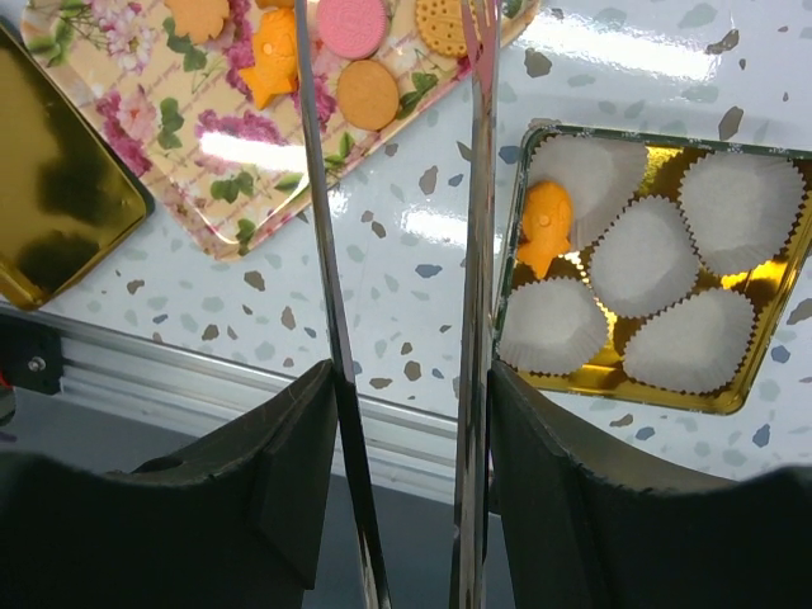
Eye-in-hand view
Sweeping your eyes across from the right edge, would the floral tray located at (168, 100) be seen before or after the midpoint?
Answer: after
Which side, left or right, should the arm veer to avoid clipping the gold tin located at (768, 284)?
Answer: left
